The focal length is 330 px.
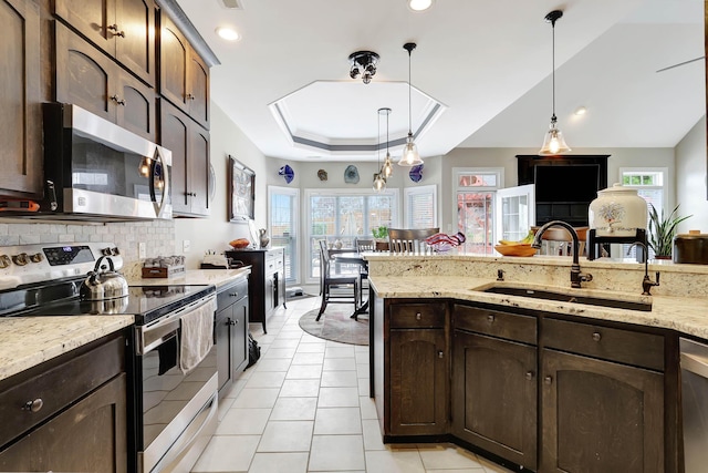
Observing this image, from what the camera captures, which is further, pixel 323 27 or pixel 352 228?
pixel 352 228

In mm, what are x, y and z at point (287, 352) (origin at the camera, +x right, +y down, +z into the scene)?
(-680, 1179, 3383)

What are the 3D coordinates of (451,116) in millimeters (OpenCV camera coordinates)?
(1173, -1432, 3992)

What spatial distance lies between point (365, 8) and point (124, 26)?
4.31 feet

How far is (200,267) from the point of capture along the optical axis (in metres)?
3.24

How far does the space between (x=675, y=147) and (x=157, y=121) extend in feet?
27.1

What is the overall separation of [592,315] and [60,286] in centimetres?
238

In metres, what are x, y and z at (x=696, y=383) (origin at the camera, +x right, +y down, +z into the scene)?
(1.18, 0.51, 1.14)

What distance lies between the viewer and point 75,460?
1.03 metres

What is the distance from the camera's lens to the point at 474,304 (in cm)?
175

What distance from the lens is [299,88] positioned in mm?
3152

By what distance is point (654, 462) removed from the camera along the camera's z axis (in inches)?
49.6

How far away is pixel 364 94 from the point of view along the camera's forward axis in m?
4.13

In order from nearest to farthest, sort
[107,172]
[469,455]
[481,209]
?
[107,172] < [469,455] < [481,209]

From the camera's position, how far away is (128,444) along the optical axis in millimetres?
1281

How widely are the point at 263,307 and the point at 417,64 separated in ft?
9.86

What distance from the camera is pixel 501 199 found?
5836 millimetres

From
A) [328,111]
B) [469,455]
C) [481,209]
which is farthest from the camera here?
[481,209]

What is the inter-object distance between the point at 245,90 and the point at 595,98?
17.3ft

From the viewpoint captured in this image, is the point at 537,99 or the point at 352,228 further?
the point at 352,228

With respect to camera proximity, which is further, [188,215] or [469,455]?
[188,215]

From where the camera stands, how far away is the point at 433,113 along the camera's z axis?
4250 millimetres

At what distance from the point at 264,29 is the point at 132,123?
1.08 metres
